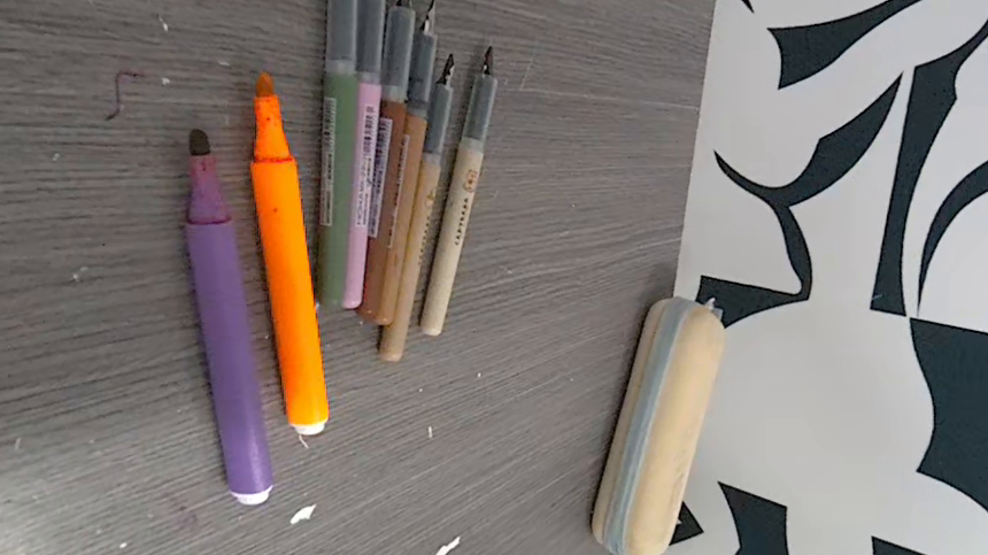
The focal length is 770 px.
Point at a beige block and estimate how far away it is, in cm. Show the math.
Position in the image: (658, 429)
Edge pixels: (617, 418), (698, 440)
Span in the image = √((698 - 617)² + (440 - 418)²) = 84 px
Real span ≈ 5.9 cm
Depth = focal length × real span / span in the image = 770 × 5.9 / 84 = 54.1 cm
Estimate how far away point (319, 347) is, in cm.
30.8
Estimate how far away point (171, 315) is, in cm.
25.0
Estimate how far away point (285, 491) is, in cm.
30.8
